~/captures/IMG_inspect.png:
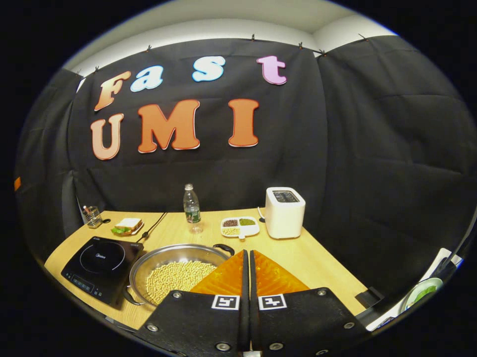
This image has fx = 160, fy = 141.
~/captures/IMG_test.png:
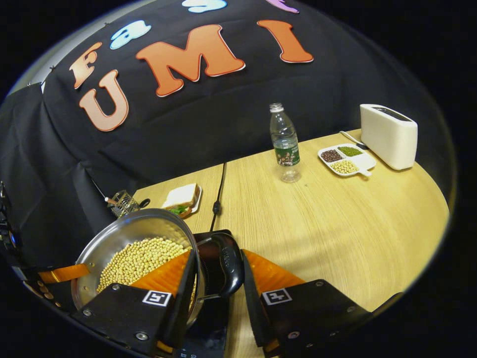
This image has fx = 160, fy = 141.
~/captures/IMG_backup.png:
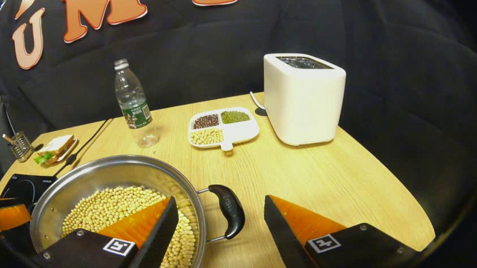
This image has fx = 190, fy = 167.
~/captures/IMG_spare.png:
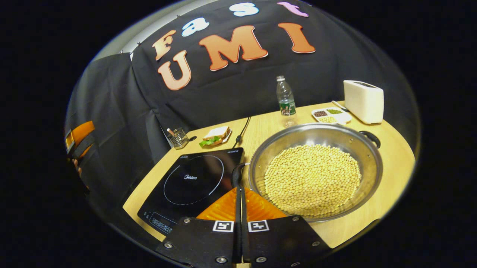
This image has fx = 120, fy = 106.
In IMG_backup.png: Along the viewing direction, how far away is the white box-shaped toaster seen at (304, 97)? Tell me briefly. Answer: Roughly 27 cm from the viewpoint.
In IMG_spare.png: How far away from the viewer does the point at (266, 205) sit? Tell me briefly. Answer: Close to 10 cm.
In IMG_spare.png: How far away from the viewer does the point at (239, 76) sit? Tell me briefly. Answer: Close to 62 cm.
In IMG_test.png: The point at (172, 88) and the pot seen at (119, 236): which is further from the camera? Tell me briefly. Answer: I'd go with the point at (172, 88).
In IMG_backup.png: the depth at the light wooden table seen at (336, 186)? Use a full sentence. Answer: The camera is 25 cm from the light wooden table seen at (336, 186).
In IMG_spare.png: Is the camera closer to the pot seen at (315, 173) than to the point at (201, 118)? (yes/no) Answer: Yes
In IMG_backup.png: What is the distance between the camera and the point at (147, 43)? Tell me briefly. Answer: 49 cm.
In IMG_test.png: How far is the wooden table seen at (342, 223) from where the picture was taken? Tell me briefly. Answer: Its depth is about 26 cm.
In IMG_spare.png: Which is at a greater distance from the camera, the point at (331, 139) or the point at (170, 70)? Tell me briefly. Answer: The point at (170, 70).
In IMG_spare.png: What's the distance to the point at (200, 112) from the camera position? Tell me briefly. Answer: 81 cm, roughly.
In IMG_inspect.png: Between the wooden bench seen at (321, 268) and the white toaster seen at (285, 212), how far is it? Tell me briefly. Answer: Best guess: 23 cm.
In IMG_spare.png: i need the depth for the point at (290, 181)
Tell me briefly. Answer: 21 cm.
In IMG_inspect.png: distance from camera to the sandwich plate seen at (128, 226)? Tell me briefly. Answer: It's about 53 cm away.
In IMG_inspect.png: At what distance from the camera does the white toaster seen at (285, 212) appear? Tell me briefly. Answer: That's 48 cm.
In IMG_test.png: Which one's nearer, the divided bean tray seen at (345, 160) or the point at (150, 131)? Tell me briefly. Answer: I'd say the divided bean tray seen at (345, 160).
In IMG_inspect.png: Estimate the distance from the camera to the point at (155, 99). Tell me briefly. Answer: 69 cm, roughly.
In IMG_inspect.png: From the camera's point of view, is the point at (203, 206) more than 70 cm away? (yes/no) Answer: Yes
